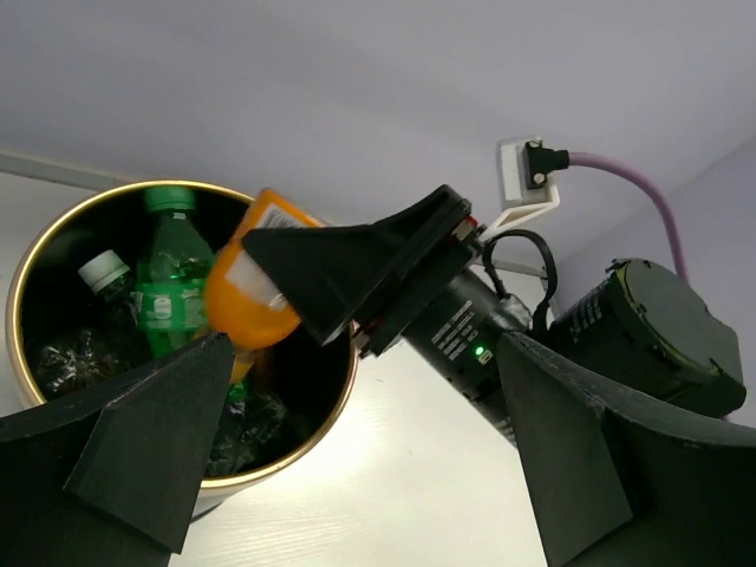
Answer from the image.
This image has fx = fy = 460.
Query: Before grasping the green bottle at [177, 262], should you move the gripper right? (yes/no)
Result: No.
